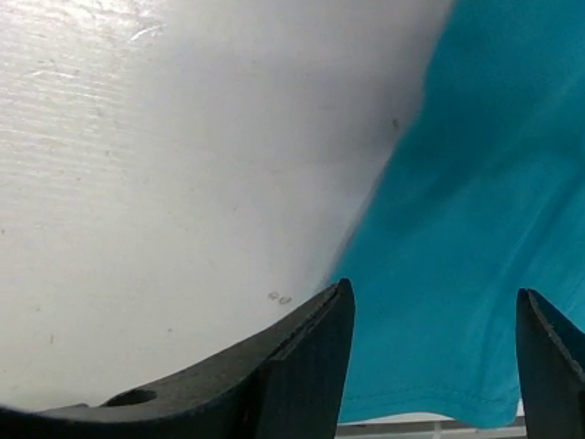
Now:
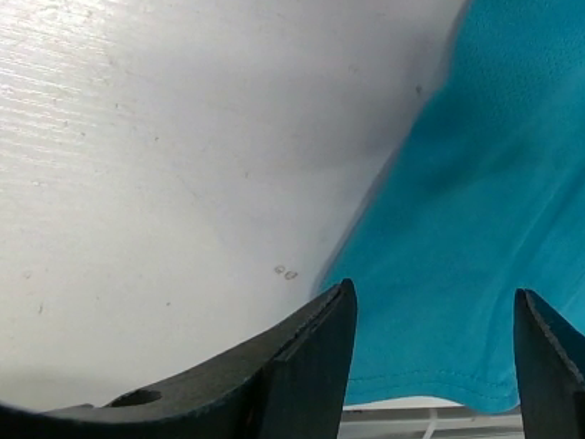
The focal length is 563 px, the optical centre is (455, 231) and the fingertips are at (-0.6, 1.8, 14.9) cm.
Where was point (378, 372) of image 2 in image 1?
[373, 391]
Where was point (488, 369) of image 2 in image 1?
[483, 386]
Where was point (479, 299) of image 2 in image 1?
[471, 317]
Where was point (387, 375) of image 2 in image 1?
[383, 393]
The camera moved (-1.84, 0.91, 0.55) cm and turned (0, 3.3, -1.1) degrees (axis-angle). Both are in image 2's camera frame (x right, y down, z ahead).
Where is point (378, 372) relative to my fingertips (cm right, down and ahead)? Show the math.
Match in image 1: (373, 391)
Lens distortion: small
Without the rotation = (373, 391) rotated by (0, -3.3, 1.1) degrees = (336, 391)
Parallax in x = 336 - 378 = -42 px
Pixels from centre = 336 - 455 = -119 px
Depth = (focal length · move right - pixels from centre · move ahead) / parallax = (563 · (-1.84) - (-119) · 0.55) / (-42) = (-1035.92 - (-65.45)) / (-42) = -970.47 / (-42) = 23.1 cm
Right of the camera = (x - centre x) · depth / focal length = (378 - 455) · 23.1 / 563 = -3.2 cm
Down from the camera = (y - centre y) · depth / focal length = (372 - 231) · 23.1 / 563 = 5.8 cm
From the fingertips = (right, down, depth) - fingertips = (-3.2, 5.8, 23.1) - (-0.6, 1.8, 14.9) = (-2.6, 4.0, 8.2) cm
Between the fingers? no
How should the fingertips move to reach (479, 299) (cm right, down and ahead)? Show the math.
Match in image 1: (471, 317)
Lens distortion: small
Without the rotation = (471, 317) rotated by (0, -3.3, 1.1) degrees = (437, 317)
Parallax in x = 437 - 479 = -42 px
Pixels from centre = 437 - 455 = -18 px
Depth = (focal length · move right - pixels from centre · move ahead) / parallax = (563 · (-1.84) - (-18) · 0.55) / (-42) = (-1035.92 - (-9.9)) / (-42) = -1026.02 / (-42) = 24.4 cm
Right of the camera = (x - centre x) · depth / focal length = (479 - 455) · 24.4 / 563 = 1.0 cm
Down from the camera = (y - centre y) · depth / focal length = (299 - 231) · 24.4 / 563 = 2.9 cm
From the fingertips = (right, down, depth) - fingertips = (1.0, 2.9, 24.4) - (-0.6, 1.8, 14.9) = (1.6, 1.1, 9.5) cm
Between the fingers? no
